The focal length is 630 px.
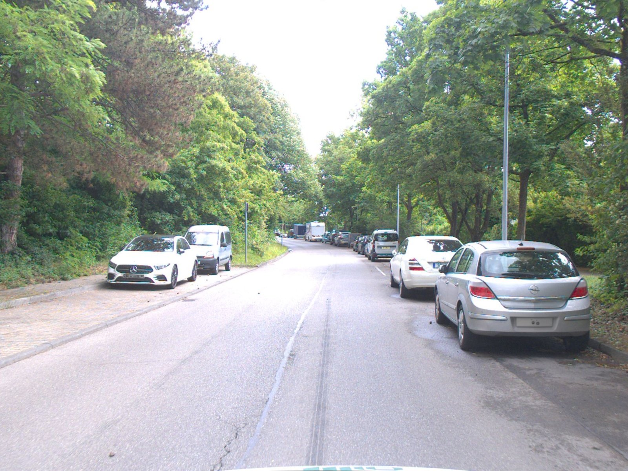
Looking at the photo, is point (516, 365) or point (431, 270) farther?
point (431, 270)

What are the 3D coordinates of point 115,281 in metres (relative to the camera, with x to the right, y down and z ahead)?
(-5.30, 1.16, 17.02)

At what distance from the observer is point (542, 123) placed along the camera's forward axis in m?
20.9

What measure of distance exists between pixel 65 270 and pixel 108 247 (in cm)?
584

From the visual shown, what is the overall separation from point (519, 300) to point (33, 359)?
244 inches

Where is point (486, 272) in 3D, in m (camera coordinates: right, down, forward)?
(2.31, 0.47, 8.44)

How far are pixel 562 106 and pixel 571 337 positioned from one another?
10.6 meters

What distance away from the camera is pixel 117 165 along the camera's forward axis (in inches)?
829

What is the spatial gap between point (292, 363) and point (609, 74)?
9.62m

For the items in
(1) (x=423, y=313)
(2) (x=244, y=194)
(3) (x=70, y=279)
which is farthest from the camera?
(2) (x=244, y=194)

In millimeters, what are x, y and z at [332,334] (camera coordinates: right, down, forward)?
(286, 1467, 9832)

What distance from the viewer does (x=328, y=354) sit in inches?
325

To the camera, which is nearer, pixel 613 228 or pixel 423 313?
pixel 613 228

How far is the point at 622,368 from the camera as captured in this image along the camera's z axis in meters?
7.28

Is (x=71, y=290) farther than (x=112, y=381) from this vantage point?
Yes

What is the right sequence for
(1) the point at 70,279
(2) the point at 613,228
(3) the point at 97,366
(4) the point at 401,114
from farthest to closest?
(4) the point at 401,114 → (1) the point at 70,279 → (2) the point at 613,228 → (3) the point at 97,366

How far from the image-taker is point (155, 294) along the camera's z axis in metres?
15.9

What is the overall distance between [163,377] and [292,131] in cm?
5988

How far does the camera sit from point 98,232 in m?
23.8

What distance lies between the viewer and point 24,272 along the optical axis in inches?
664

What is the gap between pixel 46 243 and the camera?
20.6 meters

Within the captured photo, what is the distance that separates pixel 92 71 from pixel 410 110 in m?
19.0

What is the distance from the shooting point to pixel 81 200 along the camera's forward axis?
2224 centimetres
